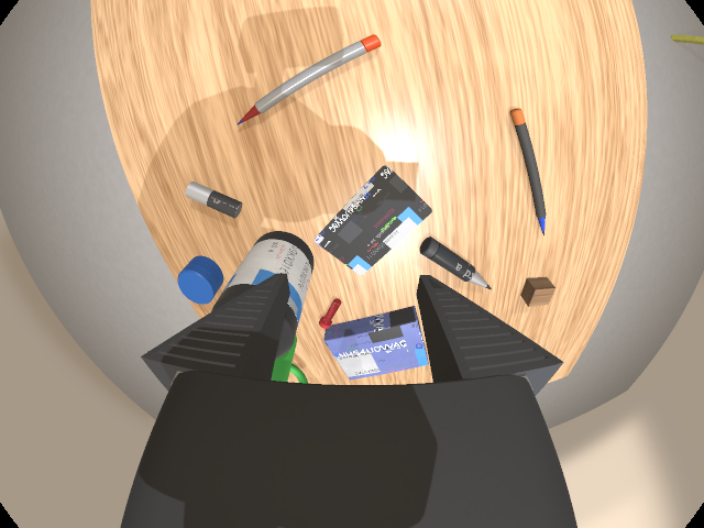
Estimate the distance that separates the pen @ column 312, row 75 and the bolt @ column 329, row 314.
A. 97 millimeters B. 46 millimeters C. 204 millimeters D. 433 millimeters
C. 204 millimeters
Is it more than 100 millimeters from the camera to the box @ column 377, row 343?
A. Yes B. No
A. Yes
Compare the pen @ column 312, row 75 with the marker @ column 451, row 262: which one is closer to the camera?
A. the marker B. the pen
B. the pen
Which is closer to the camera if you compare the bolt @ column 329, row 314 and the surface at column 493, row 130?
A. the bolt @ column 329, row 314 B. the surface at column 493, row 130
B. the surface at column 493, row 130
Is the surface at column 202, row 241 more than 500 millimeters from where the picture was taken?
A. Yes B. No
B. No
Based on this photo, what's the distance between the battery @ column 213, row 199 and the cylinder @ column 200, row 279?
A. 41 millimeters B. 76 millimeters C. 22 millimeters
B. 76 millimeters
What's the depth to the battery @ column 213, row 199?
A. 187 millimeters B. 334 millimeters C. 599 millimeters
A. 187 millimeters
